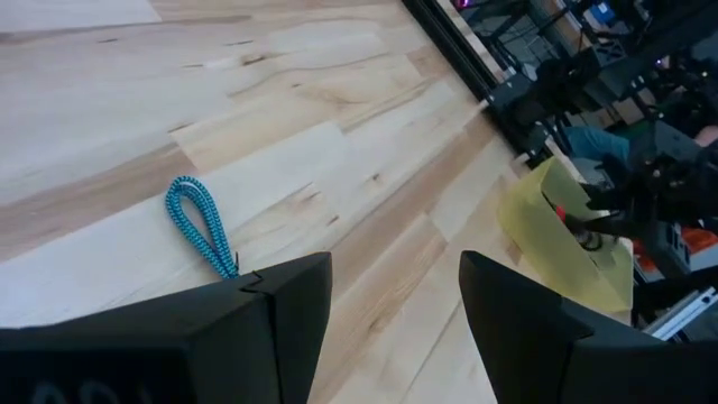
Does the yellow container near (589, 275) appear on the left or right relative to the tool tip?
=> right
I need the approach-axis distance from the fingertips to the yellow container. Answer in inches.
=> 11.4
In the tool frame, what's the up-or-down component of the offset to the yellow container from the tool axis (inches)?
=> down by 6.9
